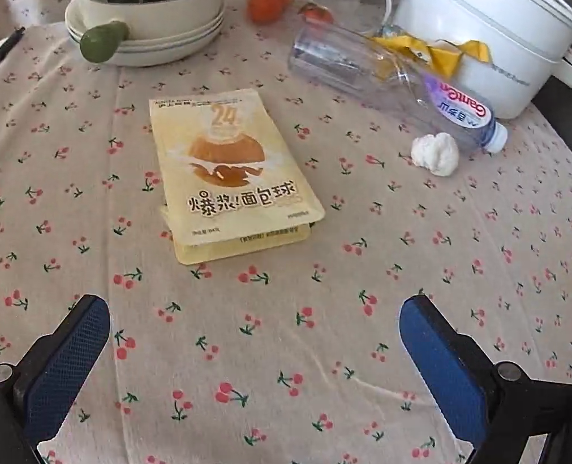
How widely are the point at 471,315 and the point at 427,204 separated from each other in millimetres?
102

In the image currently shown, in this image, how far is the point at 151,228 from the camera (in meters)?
0.22

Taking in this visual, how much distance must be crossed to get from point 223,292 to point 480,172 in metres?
0.28

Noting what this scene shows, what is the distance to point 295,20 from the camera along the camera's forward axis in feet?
1.21

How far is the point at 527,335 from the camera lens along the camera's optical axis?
0.783 ft

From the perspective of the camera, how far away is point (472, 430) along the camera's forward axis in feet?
0.20

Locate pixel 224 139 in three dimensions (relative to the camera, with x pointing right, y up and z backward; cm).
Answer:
(-4.4, 6.7, -24.4)

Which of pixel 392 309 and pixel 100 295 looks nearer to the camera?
pixel 100 295

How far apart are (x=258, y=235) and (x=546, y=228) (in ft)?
1.04

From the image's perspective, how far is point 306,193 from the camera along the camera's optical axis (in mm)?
228

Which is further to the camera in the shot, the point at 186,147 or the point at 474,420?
the point at 186,147

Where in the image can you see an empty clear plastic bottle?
(387, 82)

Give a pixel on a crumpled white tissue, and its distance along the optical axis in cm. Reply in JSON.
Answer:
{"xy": [435, 154], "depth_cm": 28.0}

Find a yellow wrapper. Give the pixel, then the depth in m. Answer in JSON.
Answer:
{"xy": [438, 52], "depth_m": 0.298}

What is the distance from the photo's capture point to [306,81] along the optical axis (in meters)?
0.33

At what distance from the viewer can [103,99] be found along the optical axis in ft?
0.87

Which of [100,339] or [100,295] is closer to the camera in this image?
[100,339]

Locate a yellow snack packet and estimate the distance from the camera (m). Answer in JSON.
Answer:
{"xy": [233, 171], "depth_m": 0.229}

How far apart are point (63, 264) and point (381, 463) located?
0.774 ft

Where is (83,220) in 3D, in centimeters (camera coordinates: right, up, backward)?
(-13.7, 0.5, -20.8)

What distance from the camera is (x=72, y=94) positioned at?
0.851 feet
